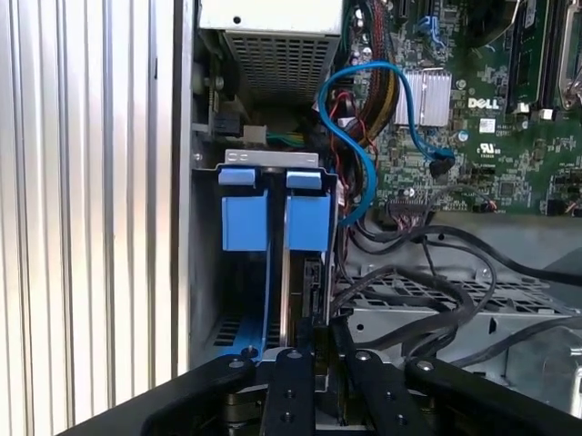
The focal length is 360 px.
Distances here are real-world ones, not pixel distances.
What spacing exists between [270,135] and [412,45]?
160mm

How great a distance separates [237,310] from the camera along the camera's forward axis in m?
0.286

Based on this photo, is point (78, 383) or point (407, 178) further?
point (78, 383)

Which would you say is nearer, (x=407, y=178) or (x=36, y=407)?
(x=407, y=178)

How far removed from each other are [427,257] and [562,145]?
15.2cm

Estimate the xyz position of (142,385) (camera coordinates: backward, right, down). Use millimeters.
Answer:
(-333, -138, 152)

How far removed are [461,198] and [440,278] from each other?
0.072 meters

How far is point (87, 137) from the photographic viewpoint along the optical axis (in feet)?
1.024

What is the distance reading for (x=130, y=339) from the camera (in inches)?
12.95

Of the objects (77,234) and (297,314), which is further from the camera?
(77,234)

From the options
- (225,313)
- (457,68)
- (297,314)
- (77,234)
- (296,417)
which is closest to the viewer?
(296,417)

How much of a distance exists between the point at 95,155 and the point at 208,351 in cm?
20.9

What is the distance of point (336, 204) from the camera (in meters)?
0.176

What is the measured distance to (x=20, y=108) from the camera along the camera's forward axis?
0.307m

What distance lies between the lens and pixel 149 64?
31.1 centimetres

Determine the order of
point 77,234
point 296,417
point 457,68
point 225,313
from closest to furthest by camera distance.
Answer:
point 296,417
point 225,313
point 457,68
point 77,234

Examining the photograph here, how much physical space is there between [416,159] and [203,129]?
0.199 metres

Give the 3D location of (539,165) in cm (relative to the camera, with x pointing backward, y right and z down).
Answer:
(-31.0, 21.7, -5.0)

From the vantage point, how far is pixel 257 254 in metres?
0.324

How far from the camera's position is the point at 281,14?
0.154 metres

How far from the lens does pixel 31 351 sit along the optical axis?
0.326 metres

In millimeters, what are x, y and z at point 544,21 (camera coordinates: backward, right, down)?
(-274, 195, -155)

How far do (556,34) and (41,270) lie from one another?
18.83 inches
